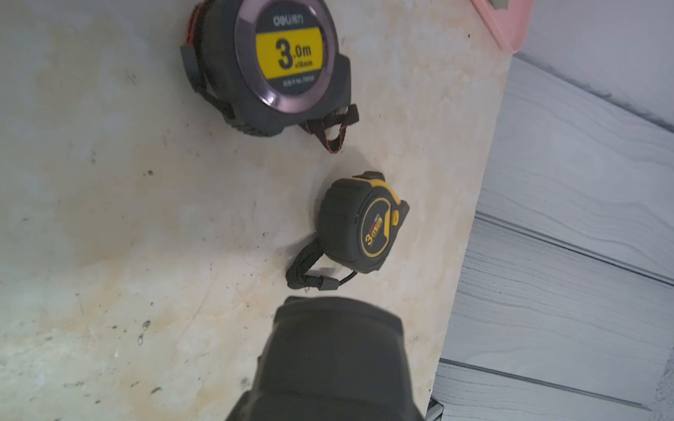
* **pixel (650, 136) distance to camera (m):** 0.348
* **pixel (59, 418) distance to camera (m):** 0.115
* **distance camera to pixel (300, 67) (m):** 0.128
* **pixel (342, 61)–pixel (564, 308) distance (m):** 0.404
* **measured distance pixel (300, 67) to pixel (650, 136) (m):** 0.425
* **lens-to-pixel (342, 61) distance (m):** 0.142
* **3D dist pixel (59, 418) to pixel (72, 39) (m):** 0.142
